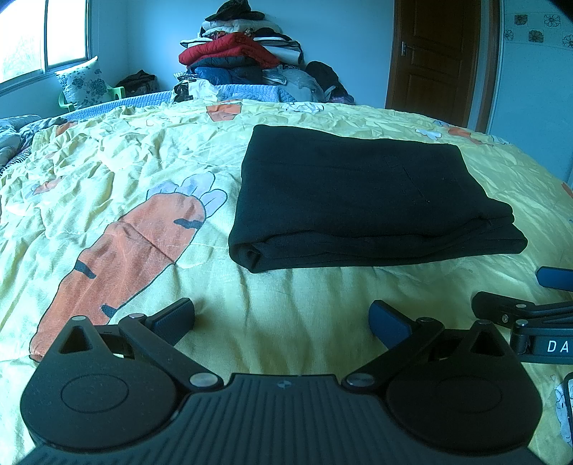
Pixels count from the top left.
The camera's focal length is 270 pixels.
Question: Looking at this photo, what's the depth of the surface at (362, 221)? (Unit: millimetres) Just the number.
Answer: 171

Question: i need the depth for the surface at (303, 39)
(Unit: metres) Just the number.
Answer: 1.871

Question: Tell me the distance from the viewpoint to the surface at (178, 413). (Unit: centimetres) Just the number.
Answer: 4.7

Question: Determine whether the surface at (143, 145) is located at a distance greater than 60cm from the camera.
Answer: no

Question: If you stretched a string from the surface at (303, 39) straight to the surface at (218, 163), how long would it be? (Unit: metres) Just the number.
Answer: 2.320

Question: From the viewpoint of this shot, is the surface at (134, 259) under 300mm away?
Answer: yes

